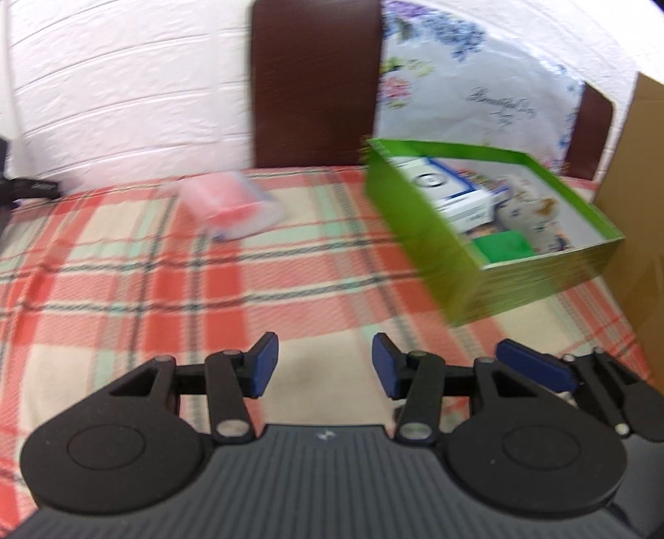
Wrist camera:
Question: By how much does the camera's distance to the floral bag seen at 477,95 exceed its distance to the green block seen at 504,246 (cm)?
Answer: 13.2

Question: Where along the depth axis is the green box seen at 436,244, counting from the camera (cm)?
Answer: 23.0

Question: please estimate depth for the patterned pouch seen at 533,213
In cm, please.
Answer: 25.4

Question: What's the front-to-back distance from point 399,340 to the white HP box seen at 448,193, relative to the camera (cm)?
Answer: 6.0

Question: closest to cam between point 281,149 and point 338,27?
Answer: point 338,27

Question: Depth reading at point 507,299 (cm)?
Answer: 22.3

Question: What's the camera depth reading for point 446,91 (cm)?
Answer: 36.9

Question: From this vantage point, how far off is point 515,213 (cm)?
Answer: 27.6

